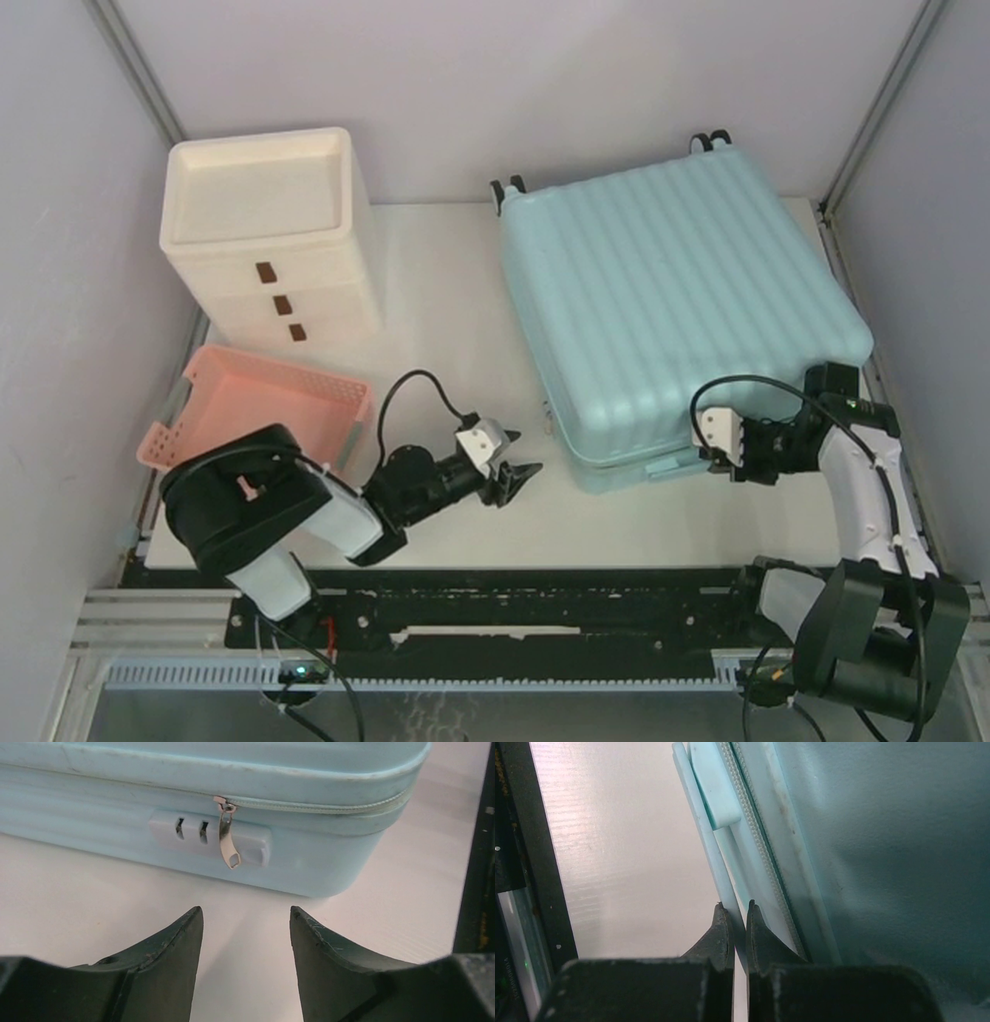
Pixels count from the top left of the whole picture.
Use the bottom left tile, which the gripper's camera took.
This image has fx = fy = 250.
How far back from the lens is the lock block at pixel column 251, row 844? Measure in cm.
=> 15.3 centimetres
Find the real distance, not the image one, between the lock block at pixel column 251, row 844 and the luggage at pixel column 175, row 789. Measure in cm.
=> 5.3 centimetres
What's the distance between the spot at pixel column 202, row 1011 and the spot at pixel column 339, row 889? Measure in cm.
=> 14.1 centimetres
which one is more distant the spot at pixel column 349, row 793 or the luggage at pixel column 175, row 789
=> the luggage at pixel column 175, row 789
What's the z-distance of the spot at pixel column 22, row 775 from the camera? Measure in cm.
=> 16.7 centimetres
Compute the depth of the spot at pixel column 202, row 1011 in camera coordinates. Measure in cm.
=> 18.6 centimetres
